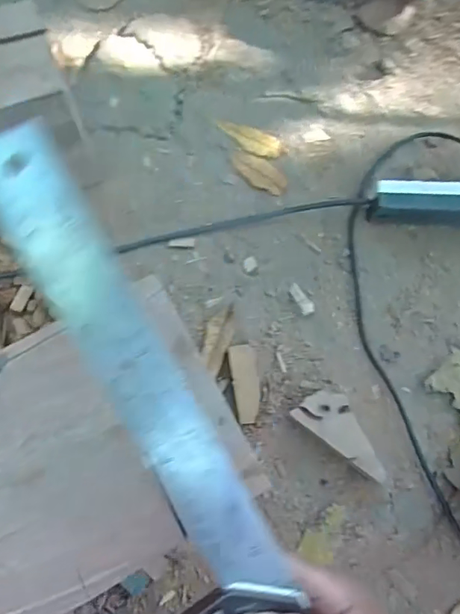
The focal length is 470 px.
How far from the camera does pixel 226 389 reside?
1.881 feet

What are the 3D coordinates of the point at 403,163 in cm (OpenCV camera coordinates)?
(24.1, -19.9, 65.8)

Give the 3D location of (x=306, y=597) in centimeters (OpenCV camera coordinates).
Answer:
(4.4, 16.8, 27.3)

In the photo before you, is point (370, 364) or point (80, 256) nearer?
point (80, 256)

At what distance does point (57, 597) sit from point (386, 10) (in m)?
0.827

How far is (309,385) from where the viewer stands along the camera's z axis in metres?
0.587

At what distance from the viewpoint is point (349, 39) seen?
2.335 feet

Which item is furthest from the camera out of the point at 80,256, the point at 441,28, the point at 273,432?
the point at 441,28

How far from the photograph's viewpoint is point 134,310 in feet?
0.800

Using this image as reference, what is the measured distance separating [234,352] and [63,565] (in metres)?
0.325

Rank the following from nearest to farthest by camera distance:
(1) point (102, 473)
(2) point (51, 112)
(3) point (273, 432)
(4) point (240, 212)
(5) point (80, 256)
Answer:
(5) point (80, 256)
(1) point (102, 473)
(2) point (51, 112)
(3) point (273, 432)
(4) point (240, 212)

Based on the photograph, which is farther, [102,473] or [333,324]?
[333,324]

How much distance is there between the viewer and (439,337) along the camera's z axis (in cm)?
60.7

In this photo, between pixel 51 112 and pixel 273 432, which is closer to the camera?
pixel 51 112

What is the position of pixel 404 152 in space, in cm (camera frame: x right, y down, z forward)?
(24.7, -21.8, 67.0)

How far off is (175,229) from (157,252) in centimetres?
4.1

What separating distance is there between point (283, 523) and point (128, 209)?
17.00 inches

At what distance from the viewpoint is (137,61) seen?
2.297 ft

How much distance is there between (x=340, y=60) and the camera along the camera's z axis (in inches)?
27.86

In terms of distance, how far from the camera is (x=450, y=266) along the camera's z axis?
2.077ft

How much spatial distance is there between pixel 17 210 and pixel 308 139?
0.536m

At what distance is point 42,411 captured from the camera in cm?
30.6

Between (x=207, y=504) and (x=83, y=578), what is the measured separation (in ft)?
0.329
